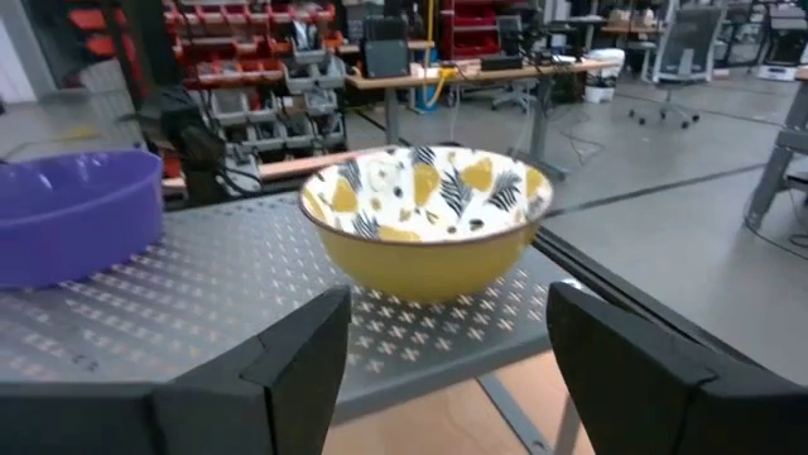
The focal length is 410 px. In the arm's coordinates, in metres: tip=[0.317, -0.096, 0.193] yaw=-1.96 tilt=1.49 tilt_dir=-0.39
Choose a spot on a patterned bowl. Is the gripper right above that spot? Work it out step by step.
Patterned bowl: pixel (428, 219)
Going straight down, the gripper lands: below the image
Gap right in the image ~ 0.001 m
Gap up in the image ~ 0.138 m
Image right, in the arm's axes = (cos(yaw), sin(yaw)) = (cos(-1.96), sin(-1.96)) = (-0.379, -0.925)
Image up, in the arm's axes = (-sin(yaw), cos(yaw)) = (0.925, -0.379)
Move = gap right * image right + gap up * image up = 0.001 * (-0.379, -0.925) + 0.138 * (0.925, -0.379) = (0.127, -0.053) m
Target = tip + move = (0.317, -0.096) + (0.127, -0.053) = (0.444, -0.149) m
Length of the move = sqrt(0.127**2 + (-0.053)**2) = 0.138 m
Lined up (within 0.02 m)? 0.138 >= 0.02, so no
